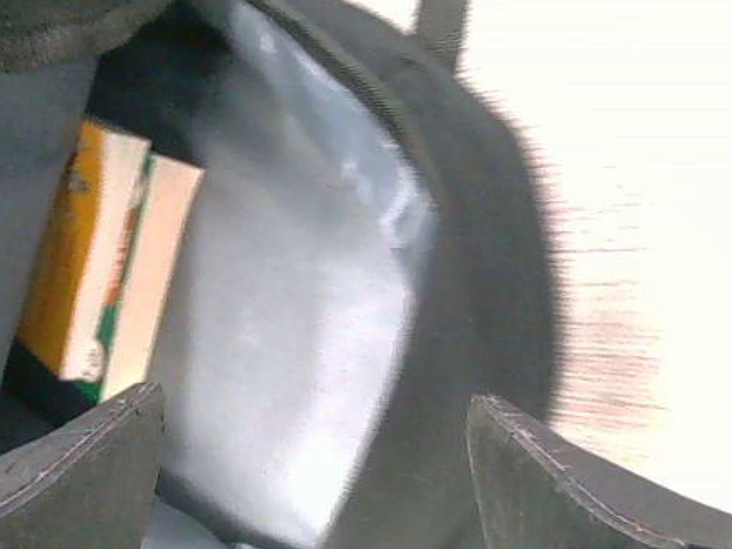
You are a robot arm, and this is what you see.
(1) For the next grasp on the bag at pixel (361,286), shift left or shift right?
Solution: Right.
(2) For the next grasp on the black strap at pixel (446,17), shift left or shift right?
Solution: Right.
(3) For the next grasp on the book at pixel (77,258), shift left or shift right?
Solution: Left.
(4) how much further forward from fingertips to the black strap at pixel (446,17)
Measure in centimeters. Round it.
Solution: 18 cm.
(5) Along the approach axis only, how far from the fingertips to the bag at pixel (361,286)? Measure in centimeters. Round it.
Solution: 11 cm.
